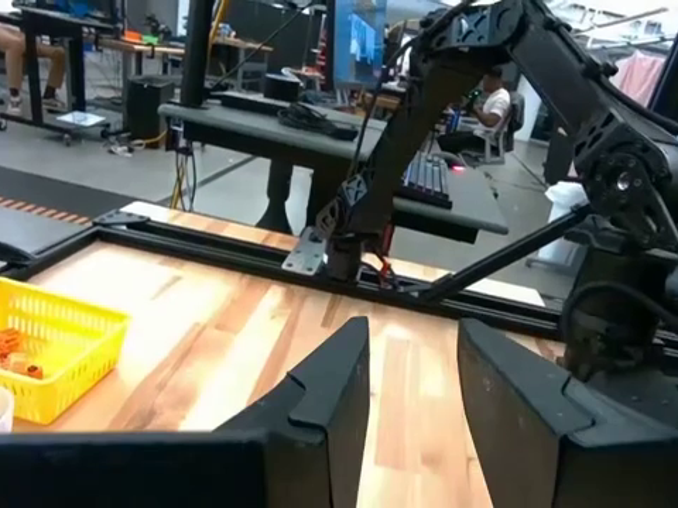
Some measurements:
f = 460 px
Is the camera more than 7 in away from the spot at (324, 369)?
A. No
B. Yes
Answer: A.
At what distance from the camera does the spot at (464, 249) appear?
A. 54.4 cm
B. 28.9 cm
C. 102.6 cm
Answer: C.
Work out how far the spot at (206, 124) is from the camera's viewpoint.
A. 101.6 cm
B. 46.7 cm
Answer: A.
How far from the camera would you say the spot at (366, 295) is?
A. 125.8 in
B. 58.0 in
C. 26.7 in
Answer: C.
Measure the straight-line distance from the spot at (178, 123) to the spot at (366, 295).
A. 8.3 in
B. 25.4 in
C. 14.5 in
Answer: B.
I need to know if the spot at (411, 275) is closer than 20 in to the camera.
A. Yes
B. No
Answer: B.
